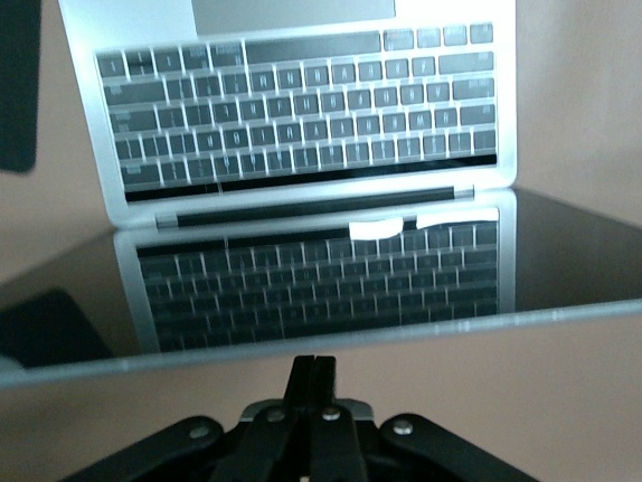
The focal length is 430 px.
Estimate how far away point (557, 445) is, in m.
0.39
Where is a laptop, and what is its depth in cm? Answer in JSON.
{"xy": [265, 79], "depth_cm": 29.8}
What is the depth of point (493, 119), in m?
0.32
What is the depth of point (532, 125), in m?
0.32
